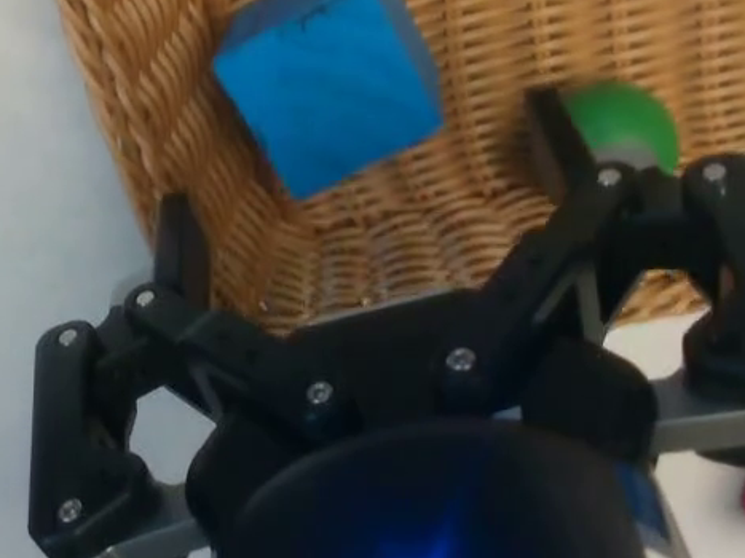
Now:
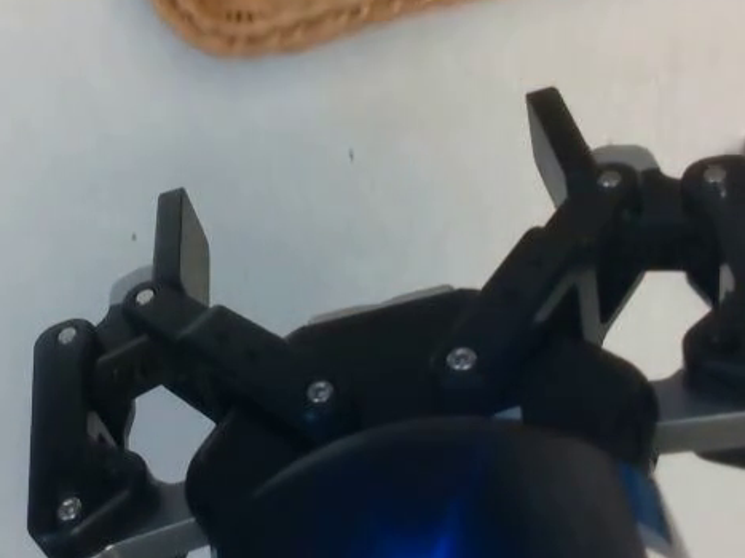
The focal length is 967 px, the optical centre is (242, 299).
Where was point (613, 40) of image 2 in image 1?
[644, 331]
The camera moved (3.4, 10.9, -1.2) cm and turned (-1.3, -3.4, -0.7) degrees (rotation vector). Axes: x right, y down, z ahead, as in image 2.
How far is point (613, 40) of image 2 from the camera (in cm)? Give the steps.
Same point in image 1: (644, 331)
Lens distortion: small
With the camera's turn undone = (644, 331) rotated by (1.3, 3.4, 0.7) degrees = (713, 315)
Parallax in y = 315 - 40 = 275 px
Pixels from centre = 315 - 299 = 16 px
Depth = (focal length * move down - pixels from centre * move ahead) / parallax = (967 * 10.9 - 16 * (-1.2)) / 275 = (10540.3 - (-19.2)) / 275 = 10559.5 / 275 = 38.4 cm
